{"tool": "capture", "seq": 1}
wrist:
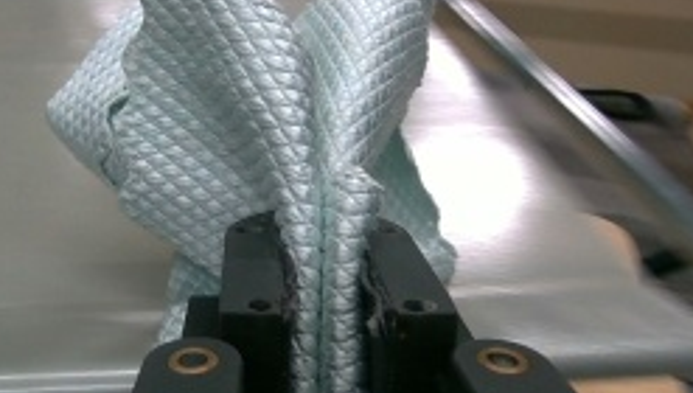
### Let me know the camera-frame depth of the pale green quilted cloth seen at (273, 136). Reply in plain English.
Judging by eye, the pale green quilted cloth seen at (273, 136) is 0.100 meters from the camera.

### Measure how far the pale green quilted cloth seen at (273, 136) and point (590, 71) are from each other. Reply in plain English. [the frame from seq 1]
The distance separating the pale green quilted cloth seen at (273, 136) and point (590, 71) is roughly 1.637 meters.

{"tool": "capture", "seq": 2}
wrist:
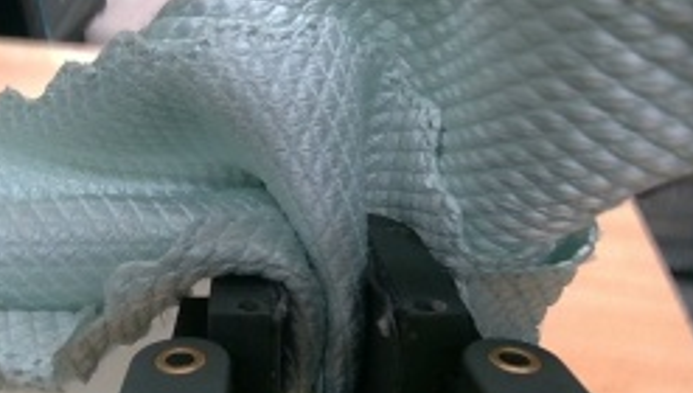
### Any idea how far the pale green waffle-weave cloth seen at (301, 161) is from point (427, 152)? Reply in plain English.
The Euclidean distance from the pale green waffle-weave cloth seen at (301, 161) to point (427, 152) measures 0.023 meters.

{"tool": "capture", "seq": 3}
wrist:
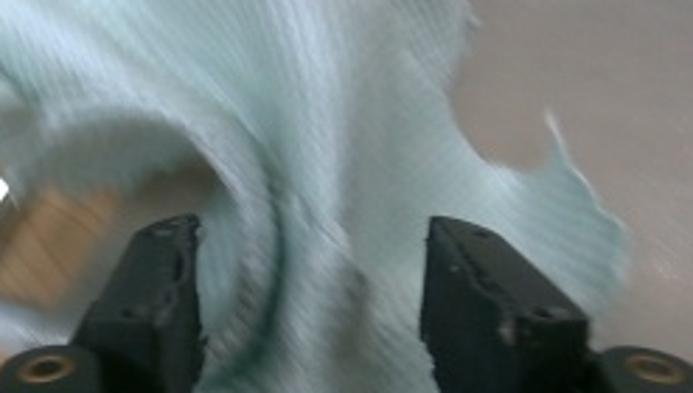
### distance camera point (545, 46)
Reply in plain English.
The estimated depth of point (545, 46) from the camera is 0.198 meters.

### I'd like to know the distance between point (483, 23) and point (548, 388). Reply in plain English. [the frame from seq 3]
distance from point (483, 23) to point (548, 388) is roughly 0.155 meters

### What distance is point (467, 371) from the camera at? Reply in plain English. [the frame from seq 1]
The scene depth at point (467, 371) is 0.071 meters.

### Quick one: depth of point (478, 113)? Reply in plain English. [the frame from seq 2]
The camera sees point (478, 113) at a depth of 0.097 meters.

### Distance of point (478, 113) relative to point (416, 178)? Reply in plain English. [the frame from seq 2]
distance from point (416, 178) to point (478, 113) is roughly 0.014 meters

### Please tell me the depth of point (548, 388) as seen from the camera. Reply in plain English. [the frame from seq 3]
From the lens, point (548, 388) is about 0.071 meters away.

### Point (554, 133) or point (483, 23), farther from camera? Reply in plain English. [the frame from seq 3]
In terms of distance to the camera, between point (554, 133) and point (483, 23) the larger belongs to point (483, 23).

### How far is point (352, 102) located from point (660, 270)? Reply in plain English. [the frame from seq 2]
Point (352, 102) and point (660, 270) are 0.249 meters apart.

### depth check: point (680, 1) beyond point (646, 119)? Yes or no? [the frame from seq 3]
yes

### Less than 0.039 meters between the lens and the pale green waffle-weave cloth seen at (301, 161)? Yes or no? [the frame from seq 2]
no

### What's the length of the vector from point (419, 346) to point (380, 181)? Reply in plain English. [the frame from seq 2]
From point (419, 346) to point (380, 181) it is 0.037 meters.

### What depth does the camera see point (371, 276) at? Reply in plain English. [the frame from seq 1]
The depth of point (371, 276) is 0.087 meters.

